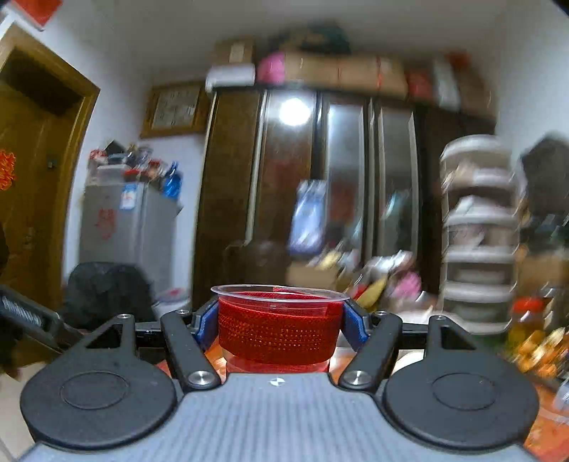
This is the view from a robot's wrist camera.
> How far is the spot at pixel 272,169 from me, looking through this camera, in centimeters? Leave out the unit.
137.0
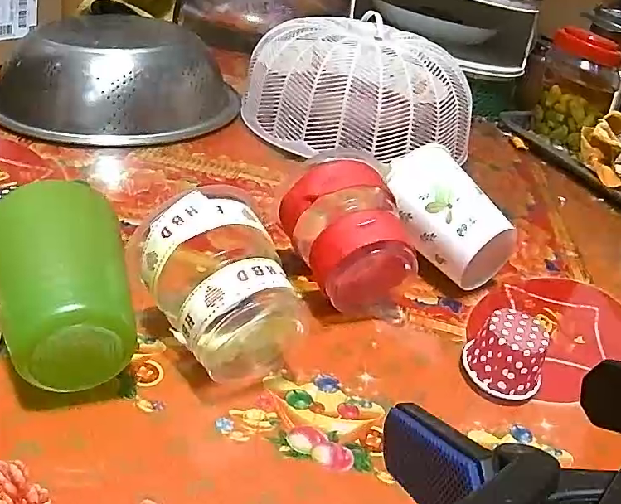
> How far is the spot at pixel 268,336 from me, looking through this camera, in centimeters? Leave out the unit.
28.0
